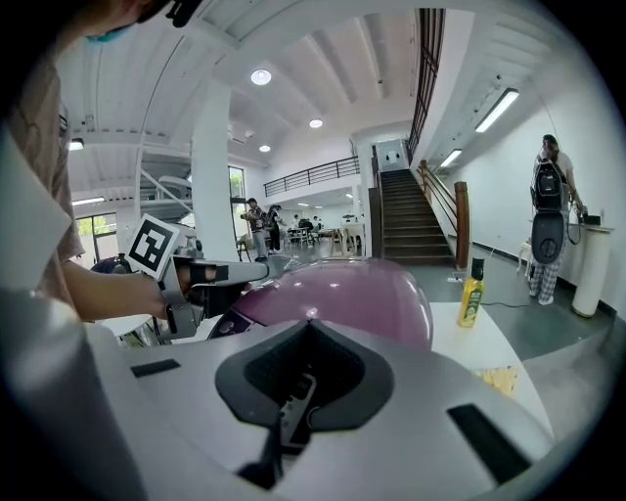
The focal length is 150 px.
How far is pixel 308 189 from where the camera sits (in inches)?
274.26

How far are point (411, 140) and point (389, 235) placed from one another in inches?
160.31

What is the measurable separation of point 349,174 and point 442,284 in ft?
19.555

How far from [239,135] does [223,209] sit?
662.5 centimetres

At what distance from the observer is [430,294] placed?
4.411 ft

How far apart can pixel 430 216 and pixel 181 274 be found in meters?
3.822

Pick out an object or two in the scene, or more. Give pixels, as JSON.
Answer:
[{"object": "backpack", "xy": [550, 210]}]

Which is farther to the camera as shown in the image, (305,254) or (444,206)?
(305,254)

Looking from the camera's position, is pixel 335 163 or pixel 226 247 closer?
pixel 226 247

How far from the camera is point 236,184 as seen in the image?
680.2 cm

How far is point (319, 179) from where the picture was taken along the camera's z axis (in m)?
6.716

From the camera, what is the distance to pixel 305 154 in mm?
6765

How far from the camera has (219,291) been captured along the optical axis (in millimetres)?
203

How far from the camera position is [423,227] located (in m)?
2.608

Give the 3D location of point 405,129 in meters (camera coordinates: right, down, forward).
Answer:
(4.111, -5.258, 4.857)

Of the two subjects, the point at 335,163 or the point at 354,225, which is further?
the point at 335,163

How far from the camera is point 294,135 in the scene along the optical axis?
6.669 meters

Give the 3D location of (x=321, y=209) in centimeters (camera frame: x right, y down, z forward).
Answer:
(49.2, -218.5, 826.2)
